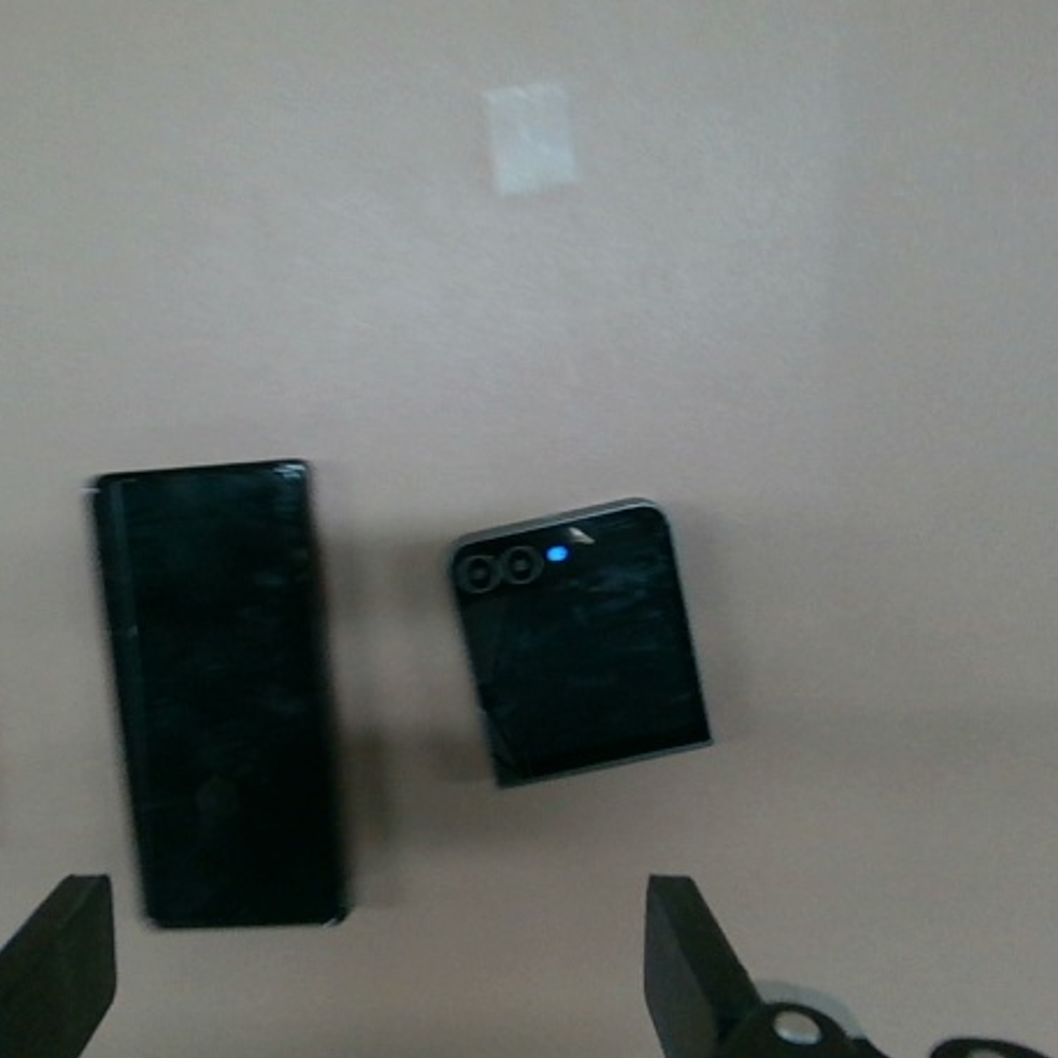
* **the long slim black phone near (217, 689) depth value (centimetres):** 29.5
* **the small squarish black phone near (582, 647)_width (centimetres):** 7.0
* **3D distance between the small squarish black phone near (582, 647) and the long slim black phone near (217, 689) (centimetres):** 11.9
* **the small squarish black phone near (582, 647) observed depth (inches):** 11.3
